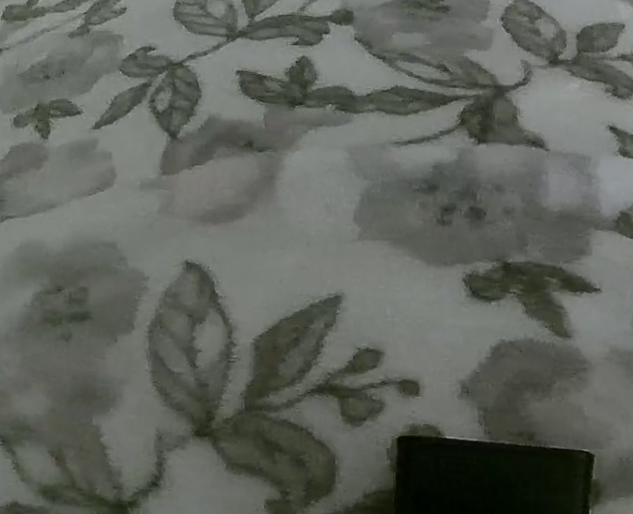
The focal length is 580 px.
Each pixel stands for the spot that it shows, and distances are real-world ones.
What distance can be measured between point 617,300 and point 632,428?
0.124 feet

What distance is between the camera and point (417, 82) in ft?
0.68

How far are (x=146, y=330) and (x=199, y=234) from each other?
0.105 feet

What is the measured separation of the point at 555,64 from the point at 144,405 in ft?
0.62

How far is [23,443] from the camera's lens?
149 millimetres

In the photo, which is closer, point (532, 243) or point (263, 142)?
point (532, 243)

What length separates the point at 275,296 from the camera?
161mm

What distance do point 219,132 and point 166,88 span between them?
4.1cm

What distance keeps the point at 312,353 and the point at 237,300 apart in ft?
0.09

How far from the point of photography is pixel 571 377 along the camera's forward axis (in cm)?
13.9

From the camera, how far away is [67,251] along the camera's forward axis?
0.592ft

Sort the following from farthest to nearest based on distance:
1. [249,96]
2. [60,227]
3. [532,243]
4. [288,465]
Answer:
1. [249,96]
2. [60,227]
3. [532,243]
4. [288,465]

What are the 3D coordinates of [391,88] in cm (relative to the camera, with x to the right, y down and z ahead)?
(2.4, -6.2, 20.5)

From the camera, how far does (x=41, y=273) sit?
7.03 inches

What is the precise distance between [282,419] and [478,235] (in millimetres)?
76

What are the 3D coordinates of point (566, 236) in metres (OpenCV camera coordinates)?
(0.072, -0.008, 0.159)

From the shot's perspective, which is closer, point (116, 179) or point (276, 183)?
point (276, 183)

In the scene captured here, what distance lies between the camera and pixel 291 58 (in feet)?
0.73

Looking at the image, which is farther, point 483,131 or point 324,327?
point 483,131

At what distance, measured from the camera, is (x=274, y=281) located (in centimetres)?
16.4

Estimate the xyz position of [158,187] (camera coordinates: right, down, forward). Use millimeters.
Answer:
(-52, -24, 185)

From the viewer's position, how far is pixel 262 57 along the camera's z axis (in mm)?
225

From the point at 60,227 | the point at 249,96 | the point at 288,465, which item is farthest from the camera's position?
the point at 249,96
